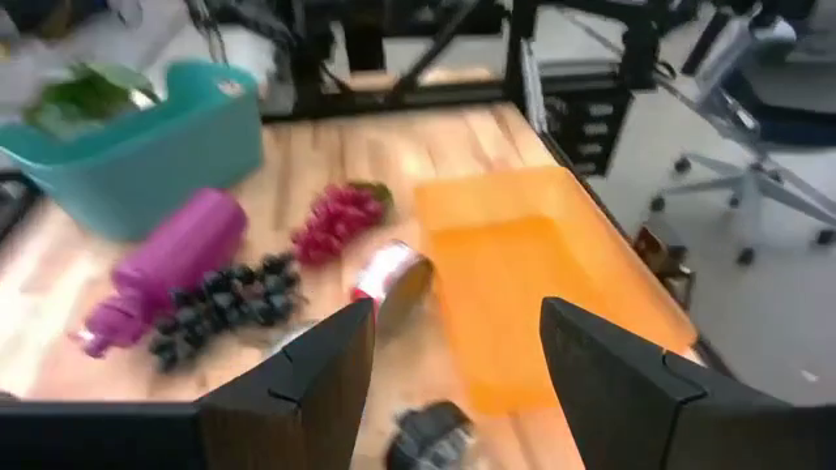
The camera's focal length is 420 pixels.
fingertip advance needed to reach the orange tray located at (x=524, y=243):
37 centimetres
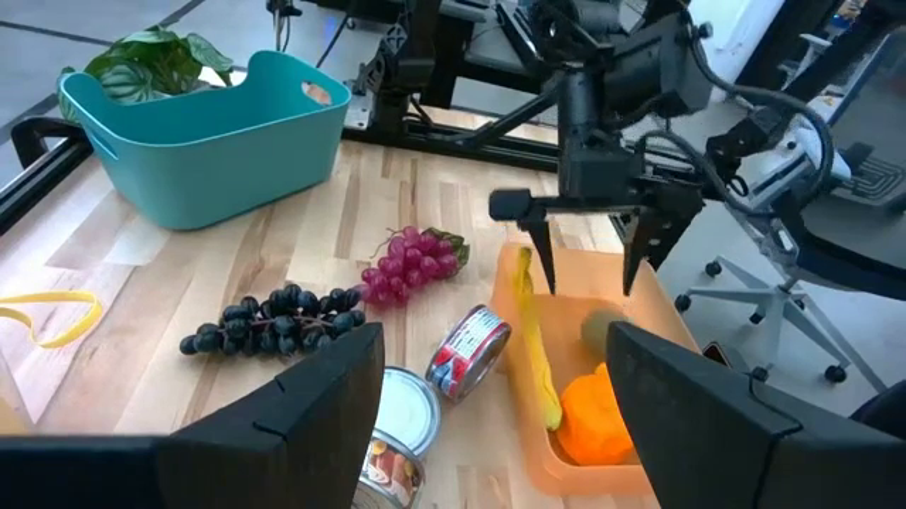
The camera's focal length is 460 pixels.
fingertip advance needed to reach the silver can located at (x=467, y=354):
23 centimetres
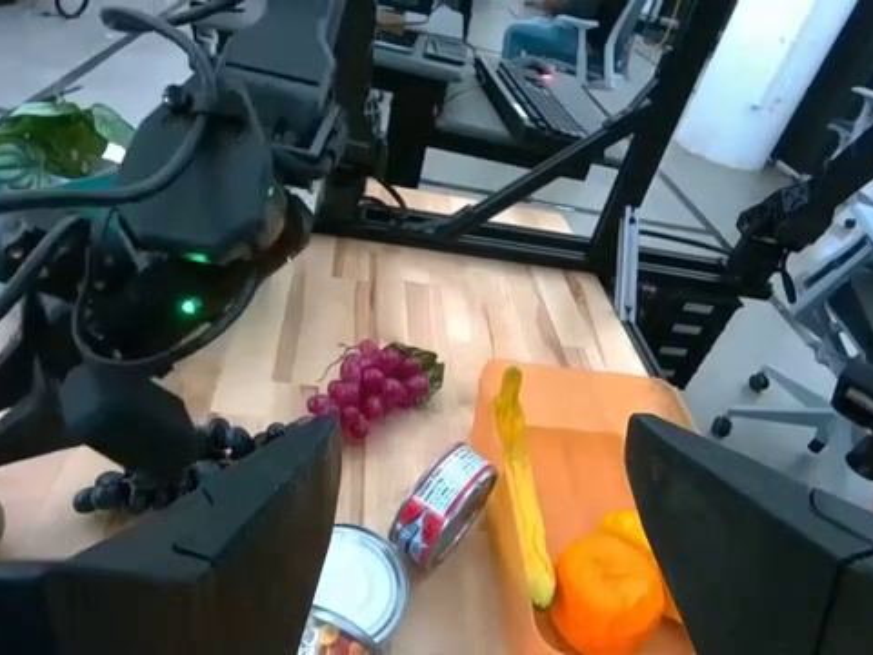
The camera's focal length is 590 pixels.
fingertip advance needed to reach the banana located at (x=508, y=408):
33 centimetres
